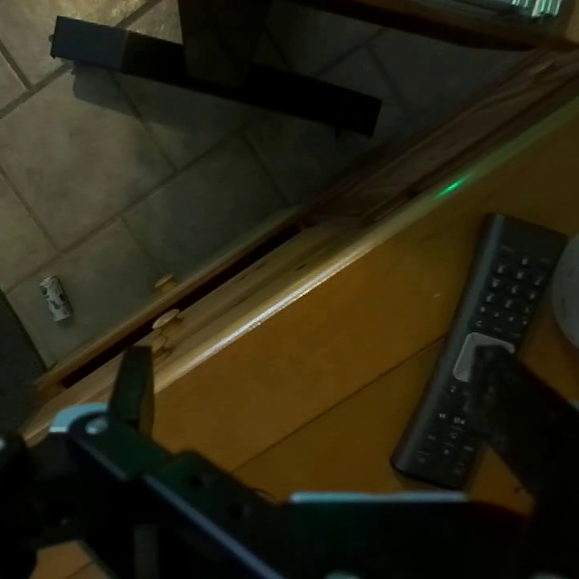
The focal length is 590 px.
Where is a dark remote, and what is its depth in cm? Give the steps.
Position in the image: (518, 246)
Edges: (425, 482), (529, 223)
Span in the image = √((529 - 425)² + (482 - 223)²) = 279 px
Real span ≈ 18.5 cm
Depth = focal length · real span / span in the image = 590 · 18.5 / 279 = 39.1 cm
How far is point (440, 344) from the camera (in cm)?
41.4
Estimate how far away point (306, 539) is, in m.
0.076
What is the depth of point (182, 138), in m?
1.199
